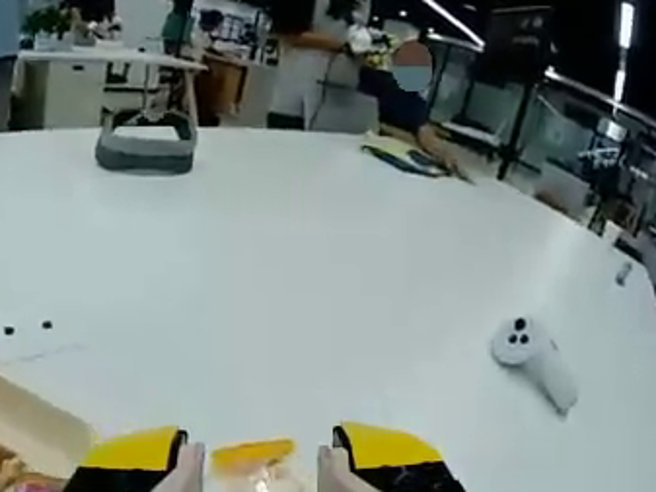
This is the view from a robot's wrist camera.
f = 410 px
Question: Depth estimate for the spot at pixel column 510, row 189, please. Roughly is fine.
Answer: About 58 in

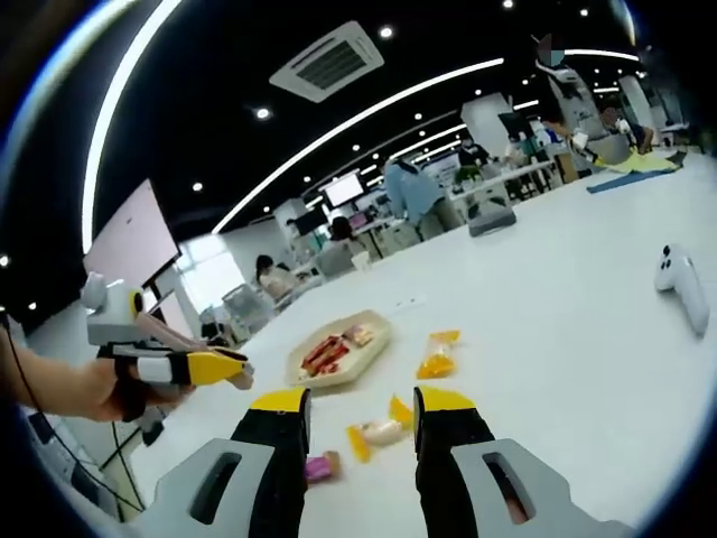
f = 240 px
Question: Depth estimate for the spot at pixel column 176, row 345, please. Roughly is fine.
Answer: About 6 in

